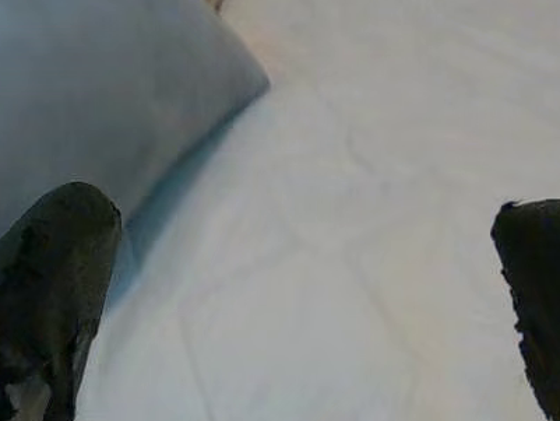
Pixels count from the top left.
Estimate the camera's range to point (408, 220). -> The depth at point (408, 220) is 14.6 inches.
Which is the far one, point (527, 294) or point (73, 14)? -> Of point (527, 294) and point (73, 14), the one farther from the camera is point (73, 14).
Which lies at the greater depth: point (411, 417) or point (164, 280)? -> Between point (411, 417) and point (164, 280), the greater distance from the camera belongs to point (164, 280).
How far is point (514, 125) from where the picture was taken? -> Relative to the camera, point (514, 125) sits at a depth of 16.4 inches.
Checking: how far is point (408, 220) from point (164, 280)? -> The segment joining point (408, 220) and point (164, 280) has a length of 6.6 inches.
